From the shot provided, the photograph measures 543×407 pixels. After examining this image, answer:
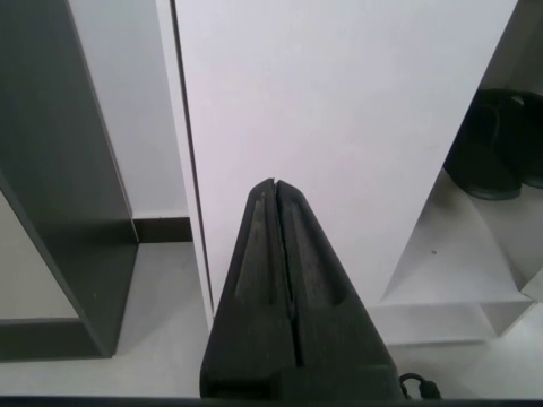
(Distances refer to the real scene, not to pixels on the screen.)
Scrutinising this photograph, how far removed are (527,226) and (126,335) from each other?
0.666 m

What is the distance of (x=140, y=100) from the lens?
22.32 inches

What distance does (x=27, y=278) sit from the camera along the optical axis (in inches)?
16.96

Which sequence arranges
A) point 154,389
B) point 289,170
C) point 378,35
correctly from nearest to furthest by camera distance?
point 378,35
point 289,170
point 154,389

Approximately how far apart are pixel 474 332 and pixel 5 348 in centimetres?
78.7

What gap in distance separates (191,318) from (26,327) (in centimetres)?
27.4

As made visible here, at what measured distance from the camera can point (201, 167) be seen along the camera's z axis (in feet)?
1.114

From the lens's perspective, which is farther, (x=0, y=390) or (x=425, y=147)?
(x=0, y=390)

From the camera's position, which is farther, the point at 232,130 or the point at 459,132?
the point at 459,132

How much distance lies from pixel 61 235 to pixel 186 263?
1.102 ft

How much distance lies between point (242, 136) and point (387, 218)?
0.638 ft

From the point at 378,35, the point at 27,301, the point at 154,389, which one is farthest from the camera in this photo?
the point at 154,389

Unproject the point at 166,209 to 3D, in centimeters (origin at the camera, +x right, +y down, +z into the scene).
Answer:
(-21.2, 1.3, 74.1)

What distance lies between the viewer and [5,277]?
425 mm

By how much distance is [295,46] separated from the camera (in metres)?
0.274

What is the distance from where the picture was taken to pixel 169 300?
0.697 meters

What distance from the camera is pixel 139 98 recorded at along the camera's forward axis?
56.5 centimetres

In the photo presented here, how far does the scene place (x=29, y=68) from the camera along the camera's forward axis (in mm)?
380

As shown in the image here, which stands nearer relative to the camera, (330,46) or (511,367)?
(330,46)

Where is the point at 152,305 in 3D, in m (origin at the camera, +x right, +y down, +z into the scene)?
(-0.226, 0.193, 0.686)

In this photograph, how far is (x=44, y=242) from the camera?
39.8 cm

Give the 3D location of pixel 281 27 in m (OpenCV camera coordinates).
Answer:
(0.006, -0.122, 0.262)

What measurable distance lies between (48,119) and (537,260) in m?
0.664
